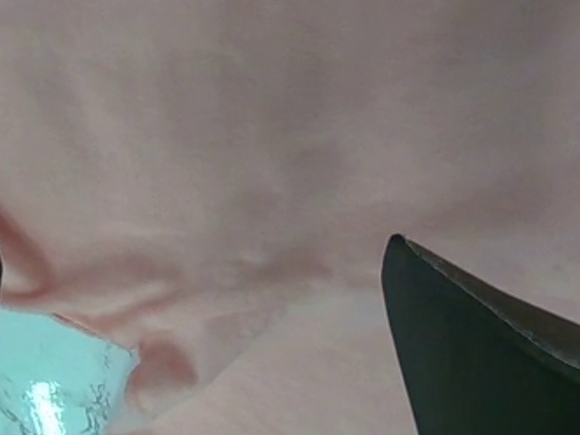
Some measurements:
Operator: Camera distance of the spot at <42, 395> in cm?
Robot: roughly 24.5 centimeters
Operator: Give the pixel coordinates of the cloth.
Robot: <219, 4>
